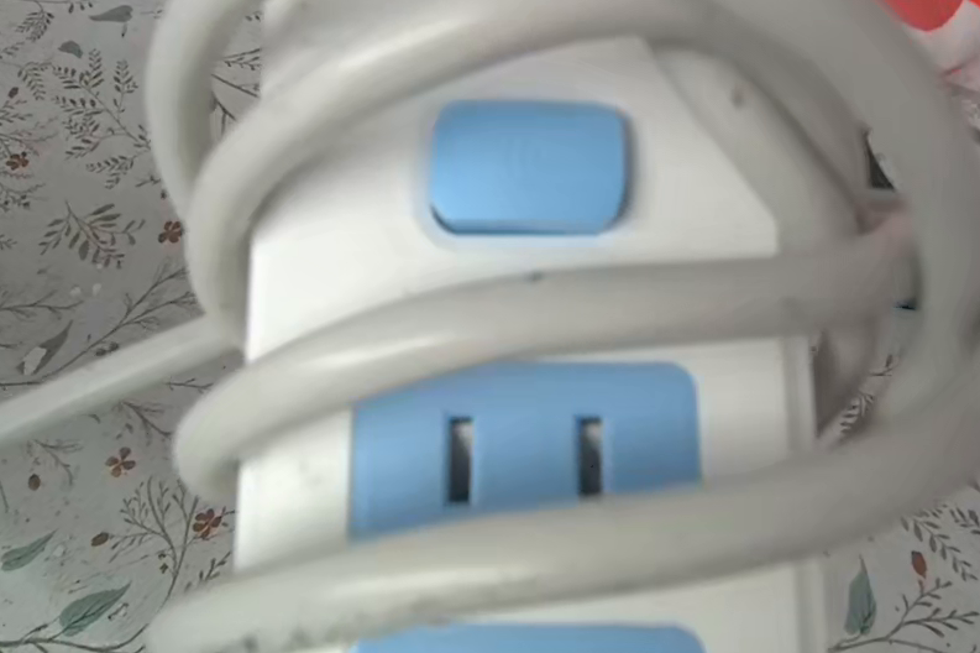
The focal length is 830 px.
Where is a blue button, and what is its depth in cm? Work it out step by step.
Position in the image: (524, 160)
Edges: (430, 167), (628, 167)
Size in the image = 628 - 430 = 198 px
Physical size ≈ 1.9 cm
Depth = focal length * physical size / size in the image = 830 * 1.9 / 198 = 8.0 cm
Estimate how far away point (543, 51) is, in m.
0.08
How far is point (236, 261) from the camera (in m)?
0.09
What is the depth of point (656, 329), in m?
0.08
